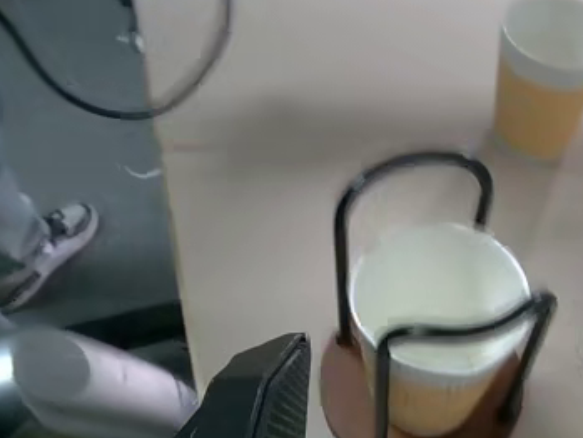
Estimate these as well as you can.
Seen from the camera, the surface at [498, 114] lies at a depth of 43.6cm.
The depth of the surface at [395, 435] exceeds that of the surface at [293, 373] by 22.4cm.
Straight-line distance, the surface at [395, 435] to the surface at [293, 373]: 24.5cm.
